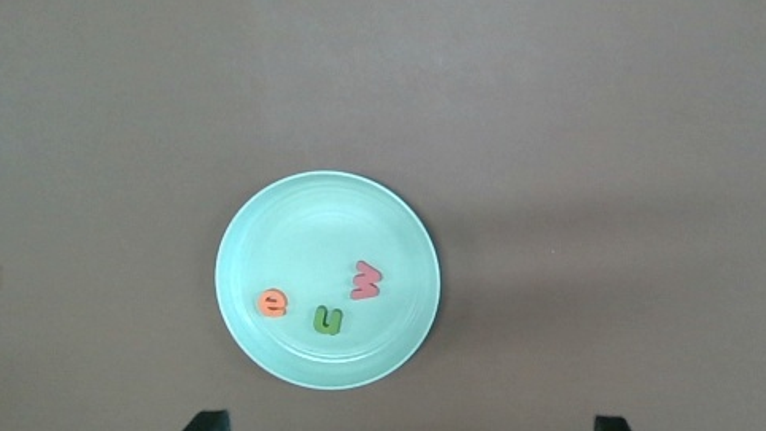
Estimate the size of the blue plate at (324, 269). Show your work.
Physical size ≈ 19.9 cm
Edges: (216, 280), (439, 280)
Apparent size = 439 - 216 = 223 px
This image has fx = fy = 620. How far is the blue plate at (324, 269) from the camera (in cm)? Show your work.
Distance from the camera = focal length × physical size / apparent size = 620 × 19.9 / 223 = 55.3 cm
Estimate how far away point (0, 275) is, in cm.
56.8
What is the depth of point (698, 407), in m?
0.580
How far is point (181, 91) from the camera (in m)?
0.547
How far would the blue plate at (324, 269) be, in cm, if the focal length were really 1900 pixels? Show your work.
Distance from the camera = focal length × physical size / apparent size = 1900 × 19.9 / 223 = 169.6 cm
